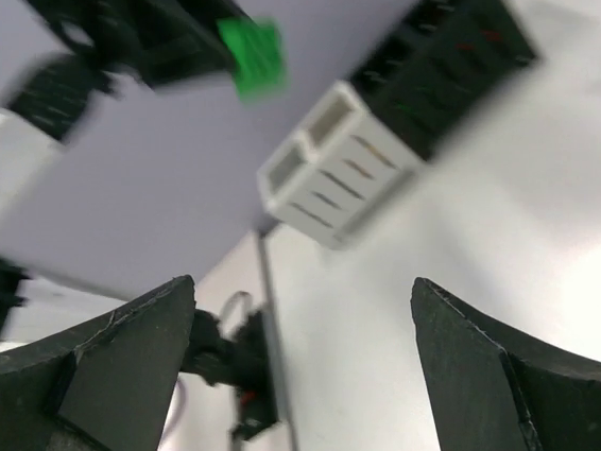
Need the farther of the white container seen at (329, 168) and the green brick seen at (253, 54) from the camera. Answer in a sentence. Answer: Between the white container seen at (329, 168) and the green brick seen at (253, 54), the object deeper in the scene is the white container.
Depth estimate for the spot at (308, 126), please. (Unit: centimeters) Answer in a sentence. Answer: Along the camera's viewing axis, the spot at (308, 126) is 60.5 cm out.
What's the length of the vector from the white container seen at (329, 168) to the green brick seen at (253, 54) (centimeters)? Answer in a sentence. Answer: The white container seen at (329, 168) and the green brick seen at (253, 54) sit about 27.7 cm from each other.
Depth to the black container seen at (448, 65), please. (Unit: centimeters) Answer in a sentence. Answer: The depth of the black container seen at (448, 65) is 48.3 cm.
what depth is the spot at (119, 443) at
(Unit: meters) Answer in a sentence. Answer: The estimated depth of the spot at (119, 443) from the camera is 0.096 m.
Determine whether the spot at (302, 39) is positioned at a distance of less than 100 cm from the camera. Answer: yes
